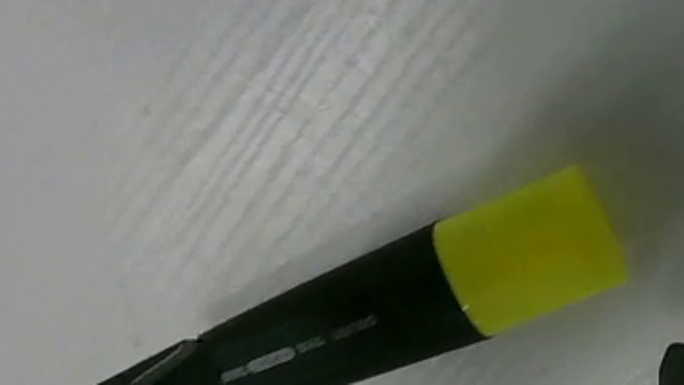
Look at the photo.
Along the camera's viewing axis, the yellow-cap highlighter is 15.3 cm out.
With respect to the gripper tips, the lateral displacement of the yellow-cap highlighter is 0.8 cm to the right.
